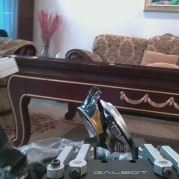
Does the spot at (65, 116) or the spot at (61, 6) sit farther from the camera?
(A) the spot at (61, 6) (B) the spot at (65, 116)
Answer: (A)
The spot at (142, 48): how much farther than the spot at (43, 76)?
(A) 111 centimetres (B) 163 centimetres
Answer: (B)
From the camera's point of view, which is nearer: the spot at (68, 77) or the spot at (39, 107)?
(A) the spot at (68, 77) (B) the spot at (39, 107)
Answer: (A)
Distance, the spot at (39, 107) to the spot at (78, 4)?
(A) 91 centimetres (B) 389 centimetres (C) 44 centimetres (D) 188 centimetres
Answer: (D)
